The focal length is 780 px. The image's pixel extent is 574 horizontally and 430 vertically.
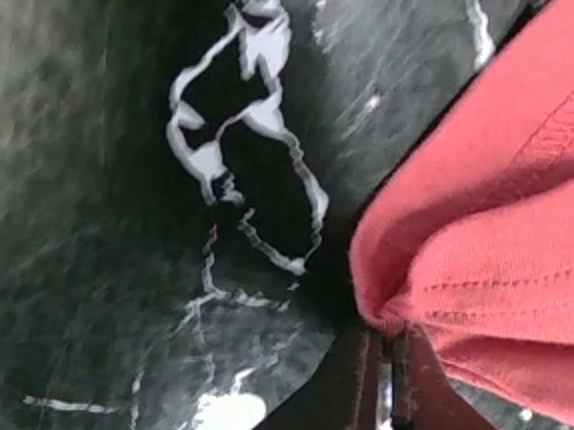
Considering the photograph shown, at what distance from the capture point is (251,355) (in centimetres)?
14.9

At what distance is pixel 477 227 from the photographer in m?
0.13

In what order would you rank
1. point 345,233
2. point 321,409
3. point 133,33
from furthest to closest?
point 345,233 > point 133,33 > point 321,409

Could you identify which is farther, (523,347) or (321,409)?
(523,347)

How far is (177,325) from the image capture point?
0.470 feet

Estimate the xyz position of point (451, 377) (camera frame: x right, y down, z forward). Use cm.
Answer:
(3.2, 3.2, 15.0)

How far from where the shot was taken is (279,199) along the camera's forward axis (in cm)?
13.5

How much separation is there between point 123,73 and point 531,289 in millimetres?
76

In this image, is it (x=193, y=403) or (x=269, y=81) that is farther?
(x=193, y=403)

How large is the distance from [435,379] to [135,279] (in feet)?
0.18

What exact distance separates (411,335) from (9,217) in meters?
0.07

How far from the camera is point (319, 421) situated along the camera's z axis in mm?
94

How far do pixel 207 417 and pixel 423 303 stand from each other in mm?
50

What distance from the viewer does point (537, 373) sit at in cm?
14.1

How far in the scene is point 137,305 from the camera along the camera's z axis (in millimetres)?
140

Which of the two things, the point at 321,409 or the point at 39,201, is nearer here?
the point at 321,409

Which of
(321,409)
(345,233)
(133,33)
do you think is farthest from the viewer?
(345,233)

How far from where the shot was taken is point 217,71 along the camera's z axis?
0.404ft

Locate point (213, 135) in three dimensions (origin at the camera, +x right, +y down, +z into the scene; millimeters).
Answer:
(-11, -13, 128)

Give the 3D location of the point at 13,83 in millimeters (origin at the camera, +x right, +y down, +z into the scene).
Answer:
(-39, -19, 120)

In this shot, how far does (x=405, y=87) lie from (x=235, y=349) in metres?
0.06

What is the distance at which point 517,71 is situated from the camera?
127 millimetres
